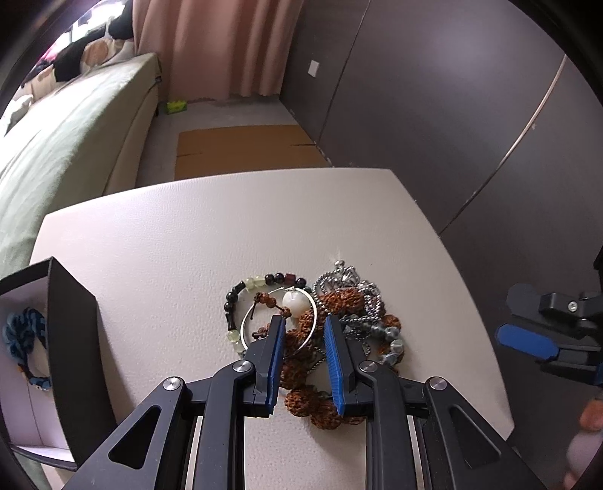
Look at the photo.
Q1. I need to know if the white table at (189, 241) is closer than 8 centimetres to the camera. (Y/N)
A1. N

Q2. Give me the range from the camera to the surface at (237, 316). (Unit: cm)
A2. ~14.1 centimetres

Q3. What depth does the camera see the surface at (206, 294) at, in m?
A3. ~0.144 metres

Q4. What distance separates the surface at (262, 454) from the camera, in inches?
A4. ~3.9 inches

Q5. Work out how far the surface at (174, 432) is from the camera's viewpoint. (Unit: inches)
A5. ~1.8 inches

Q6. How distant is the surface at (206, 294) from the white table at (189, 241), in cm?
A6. ~4.6 centimetres

